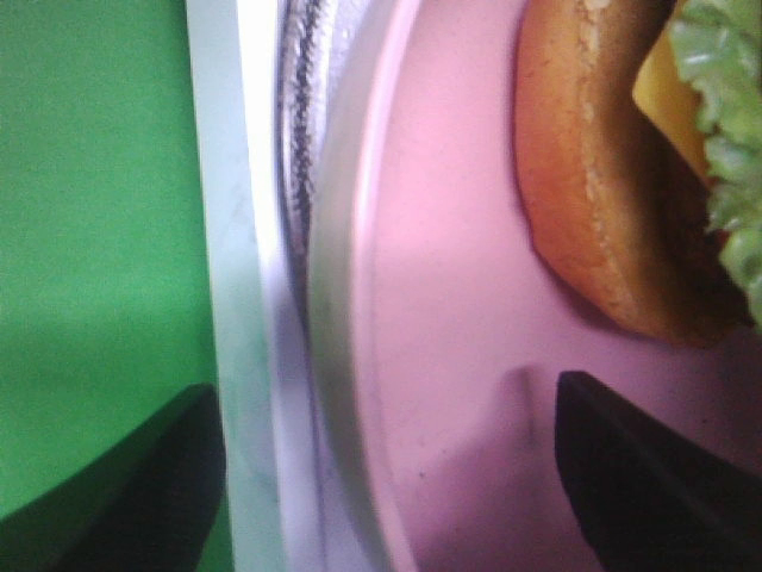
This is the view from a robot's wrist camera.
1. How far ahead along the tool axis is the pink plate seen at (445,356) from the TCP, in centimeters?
The remaining forward travel before the fingers are even with the pink plate seen at (445,356) is 1.1 cm.
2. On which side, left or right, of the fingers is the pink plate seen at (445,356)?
To center on the pink plate seen at (445,356), the arm must translate right.
